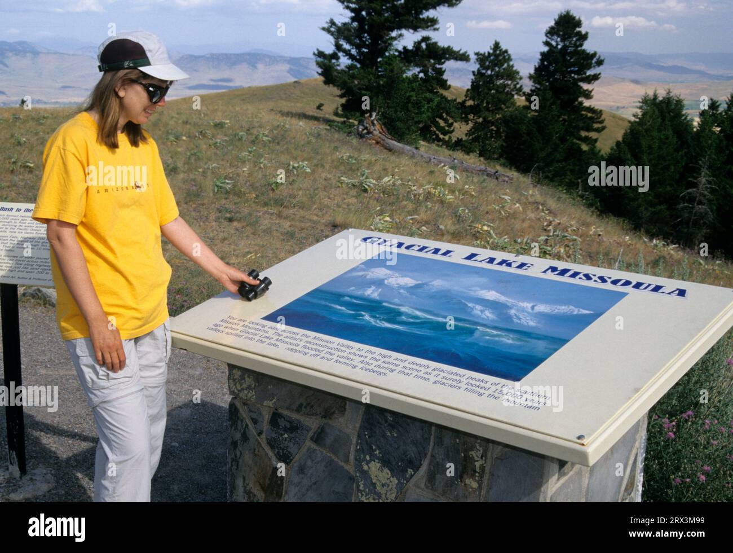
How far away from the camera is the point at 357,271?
3.83 meters

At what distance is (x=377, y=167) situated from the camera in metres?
15.2

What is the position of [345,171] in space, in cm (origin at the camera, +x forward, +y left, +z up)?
(1440, 42, 217)

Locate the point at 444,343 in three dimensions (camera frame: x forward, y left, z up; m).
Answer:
(2.92, -0.32, -0.28)

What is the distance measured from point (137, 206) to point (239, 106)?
23.7 metres

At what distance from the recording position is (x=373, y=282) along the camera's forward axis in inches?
144

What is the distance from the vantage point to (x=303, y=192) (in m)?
12.4

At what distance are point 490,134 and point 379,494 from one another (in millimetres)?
38240

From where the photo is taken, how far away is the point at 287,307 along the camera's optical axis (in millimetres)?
3389

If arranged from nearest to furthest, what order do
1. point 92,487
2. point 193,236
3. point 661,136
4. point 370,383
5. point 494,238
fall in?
point 370,383, point 193,236, point 92,487, point 494,238, point 661,136

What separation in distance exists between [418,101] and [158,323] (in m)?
26.2

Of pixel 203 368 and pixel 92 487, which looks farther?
pixel 203 368

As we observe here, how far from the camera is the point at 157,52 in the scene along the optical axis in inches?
105

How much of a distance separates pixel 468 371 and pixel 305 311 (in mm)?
971

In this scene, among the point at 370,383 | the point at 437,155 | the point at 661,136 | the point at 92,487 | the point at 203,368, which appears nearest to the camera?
the point at 370,383

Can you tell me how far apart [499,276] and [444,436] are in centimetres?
120

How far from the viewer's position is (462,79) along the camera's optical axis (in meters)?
41.3

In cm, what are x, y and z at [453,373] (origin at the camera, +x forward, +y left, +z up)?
(267, -33, -37)

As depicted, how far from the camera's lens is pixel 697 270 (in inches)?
536

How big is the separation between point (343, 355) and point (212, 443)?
2144mm

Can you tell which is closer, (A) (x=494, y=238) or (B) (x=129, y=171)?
(B) (x=129, y=171)

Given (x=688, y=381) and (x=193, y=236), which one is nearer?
(x=193, y=236)
